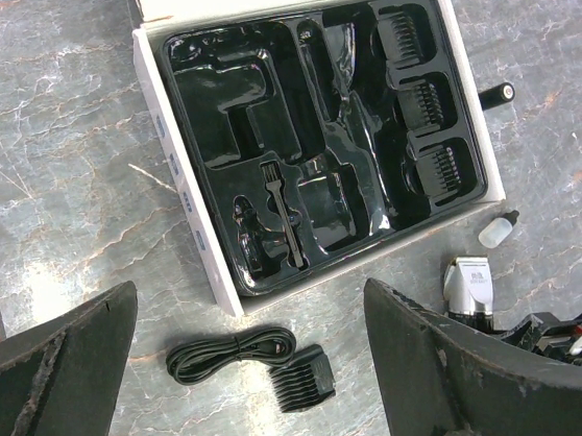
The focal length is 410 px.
From the camera's view, is it false that the pale bottle seen at (499, 229) is to the left of the gripper? Answer: yes
I want a half-size crop that excludes the pale bottle seen at (499, 229). Which half do I discard, left or right? Answer: right
From the camera's view, which way, left or right, would the gripper need to slide to meet the dark bottle seen at (498, 94)? Answer: right
I want to add a text label beside the dark bottle seen at (498, 94) on its side facing the gripper. Should it go to the left or right of the dark bottle seen at (498, 94)? Answer: left
